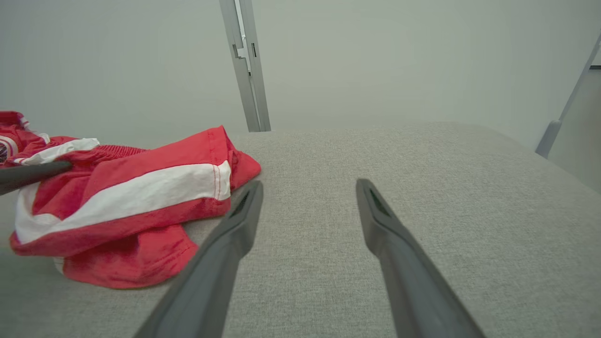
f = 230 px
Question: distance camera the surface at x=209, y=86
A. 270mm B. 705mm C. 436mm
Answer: B

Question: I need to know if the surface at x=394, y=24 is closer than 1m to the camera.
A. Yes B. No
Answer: A

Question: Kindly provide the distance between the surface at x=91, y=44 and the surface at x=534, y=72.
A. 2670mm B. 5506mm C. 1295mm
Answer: C

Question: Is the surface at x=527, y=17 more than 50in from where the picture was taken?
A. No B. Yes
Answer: A

